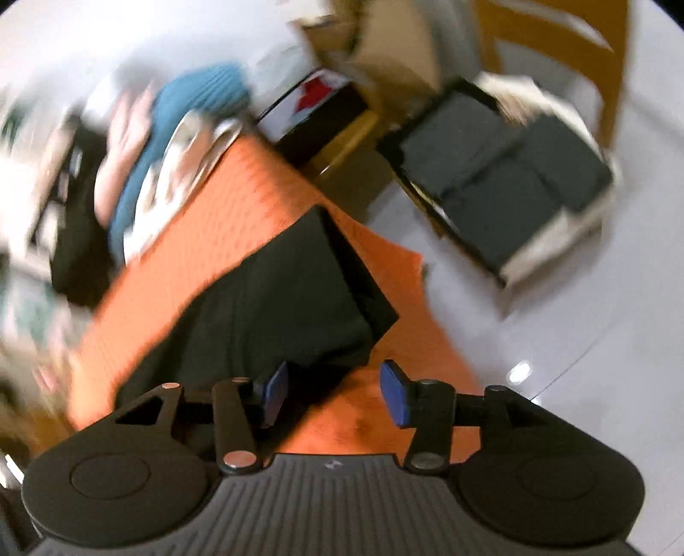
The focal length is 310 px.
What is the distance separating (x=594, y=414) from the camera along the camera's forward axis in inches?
23.27

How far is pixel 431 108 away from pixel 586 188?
378mm

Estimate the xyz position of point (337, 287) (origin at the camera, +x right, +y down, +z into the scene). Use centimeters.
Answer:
(0.3, -0.3, 17.4)

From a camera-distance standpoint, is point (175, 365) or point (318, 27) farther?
point (318, 27)

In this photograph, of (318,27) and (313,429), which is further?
(318,27)

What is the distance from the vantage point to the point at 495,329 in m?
0.838

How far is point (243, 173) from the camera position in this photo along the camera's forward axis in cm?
39.9

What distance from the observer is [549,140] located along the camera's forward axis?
434 millimetres

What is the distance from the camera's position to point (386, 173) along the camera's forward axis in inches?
46.21

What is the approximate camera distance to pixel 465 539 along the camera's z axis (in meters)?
0.035

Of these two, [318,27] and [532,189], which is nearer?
[532,189]

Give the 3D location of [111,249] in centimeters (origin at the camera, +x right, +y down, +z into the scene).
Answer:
(-43.0, -8.7, 51.3)

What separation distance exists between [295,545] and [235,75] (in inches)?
20.90

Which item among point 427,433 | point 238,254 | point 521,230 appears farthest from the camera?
point 521,230

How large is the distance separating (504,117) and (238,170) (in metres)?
0.516

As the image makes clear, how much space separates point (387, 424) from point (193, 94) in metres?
0.500

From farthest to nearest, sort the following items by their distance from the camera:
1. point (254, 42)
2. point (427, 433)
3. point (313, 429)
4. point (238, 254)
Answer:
point (254, 42) → point (238, 254) → point (313, 429) → point (427, 433)

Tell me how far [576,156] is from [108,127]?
1045 mm

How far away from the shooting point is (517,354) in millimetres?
778

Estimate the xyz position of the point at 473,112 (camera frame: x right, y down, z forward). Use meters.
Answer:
(0.290, -0.370, 0.531)

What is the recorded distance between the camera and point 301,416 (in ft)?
0.720

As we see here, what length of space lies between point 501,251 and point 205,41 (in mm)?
1129

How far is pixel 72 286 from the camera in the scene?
0.503 metres
